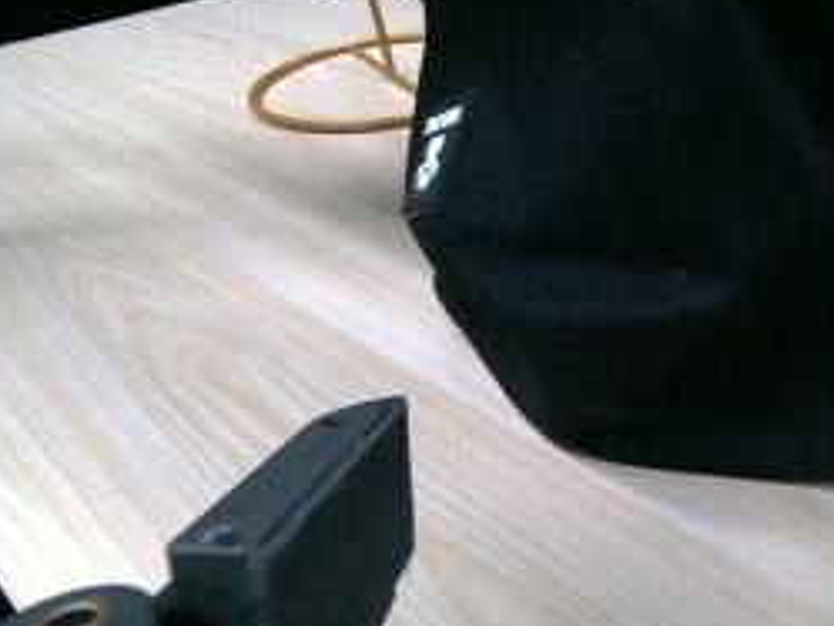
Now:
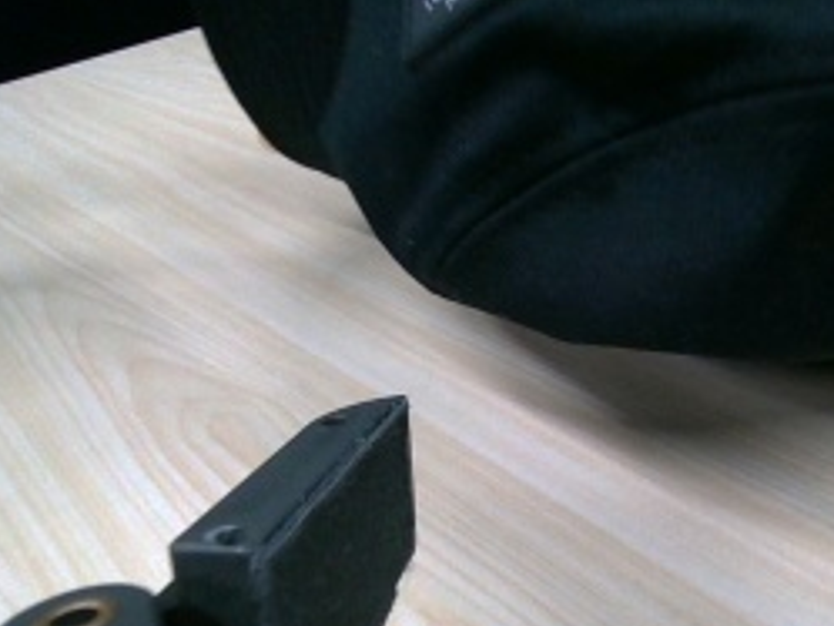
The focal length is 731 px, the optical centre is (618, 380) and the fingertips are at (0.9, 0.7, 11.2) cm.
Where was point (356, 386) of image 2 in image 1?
[346, 339]
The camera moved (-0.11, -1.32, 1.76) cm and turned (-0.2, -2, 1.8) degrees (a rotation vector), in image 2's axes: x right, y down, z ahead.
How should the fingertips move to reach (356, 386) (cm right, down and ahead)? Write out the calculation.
Match in image 1: (346, 339)
Lens distortion: small
Corrected for the turn = (346, 339) rotated by (0.2, 2, -1.8) degrees = (373, 345)
Parallax in y = 345 - 386 = -41 px
Pixels from centre = 345 - 380 = -35 px
Depth = (focal length * move down - pixels from centre * move ahead) / parallax = (731 * (-1.32) - (-35) * 1.76) / (-41) = (-964.92 - (-61.6)) / (-41) = -903.32 / (-41) = 22.0 cm
Right of the camera = (x - centre x) * depth / focal length = (356 - 618) * 22.0 / 731 = -7.9 cm
Down from the camera = (y - centre y) * depth / focal length = (386 - 380) * 22.0 / 731 = 0.2 cm
From the fingertips = (right, down, depth) - fingertips = (-7.9, 0.2, 22.0) - (0.9, 0.7, 11.2) = (-8.8, -0.5, 10.8) cm
Between the fingers? no
